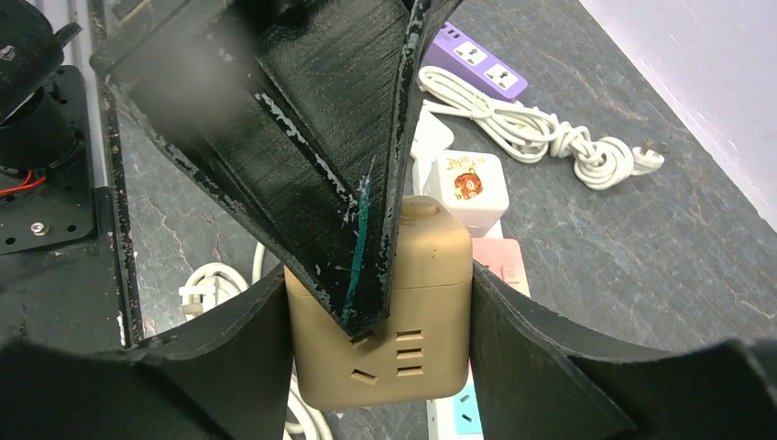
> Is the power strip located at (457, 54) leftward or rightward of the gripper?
Right.
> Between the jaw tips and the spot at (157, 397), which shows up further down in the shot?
The spot at (157, 397).
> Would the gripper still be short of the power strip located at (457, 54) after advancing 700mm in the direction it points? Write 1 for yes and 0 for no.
0
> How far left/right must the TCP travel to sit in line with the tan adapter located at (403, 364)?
6mm right.
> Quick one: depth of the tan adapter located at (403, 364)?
121mm.
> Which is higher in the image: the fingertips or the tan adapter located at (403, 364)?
The fingertips.
